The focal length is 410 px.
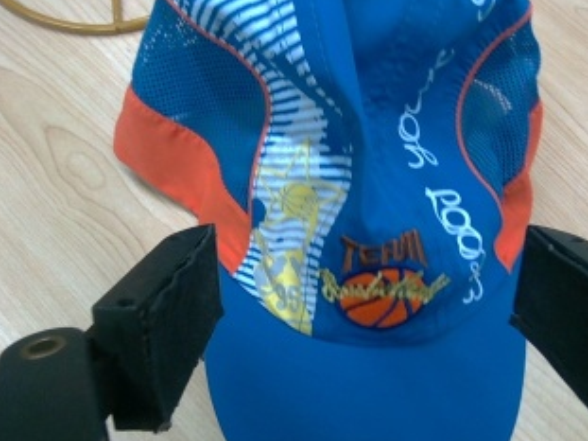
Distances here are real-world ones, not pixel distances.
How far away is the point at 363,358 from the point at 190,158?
11.3 cm

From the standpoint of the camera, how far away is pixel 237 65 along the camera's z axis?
0.478 feet

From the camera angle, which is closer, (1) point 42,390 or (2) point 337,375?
(1) point 42,390

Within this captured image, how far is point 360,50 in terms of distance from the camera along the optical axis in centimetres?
11.9

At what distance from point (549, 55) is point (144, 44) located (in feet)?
0.73

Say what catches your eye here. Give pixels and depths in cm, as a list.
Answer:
- cap [377,211]: 12.1 cm

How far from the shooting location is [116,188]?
0.697ft

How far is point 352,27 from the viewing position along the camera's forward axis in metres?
0.12

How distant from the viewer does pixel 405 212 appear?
127 mm

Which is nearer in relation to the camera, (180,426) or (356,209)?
(356,209)

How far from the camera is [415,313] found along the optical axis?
141 millimetres

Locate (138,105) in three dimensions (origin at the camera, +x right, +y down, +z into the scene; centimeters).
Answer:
(-6.3, -4.8, 17.6)

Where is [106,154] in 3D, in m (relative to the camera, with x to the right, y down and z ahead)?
(-0.094, -0.034, 0.217)

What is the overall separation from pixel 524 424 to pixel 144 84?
22.3 centimetres

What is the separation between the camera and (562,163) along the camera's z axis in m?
0.21

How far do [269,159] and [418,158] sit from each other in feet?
0.18

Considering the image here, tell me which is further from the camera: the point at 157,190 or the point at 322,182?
the point at 157,190

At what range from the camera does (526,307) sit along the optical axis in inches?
3.45
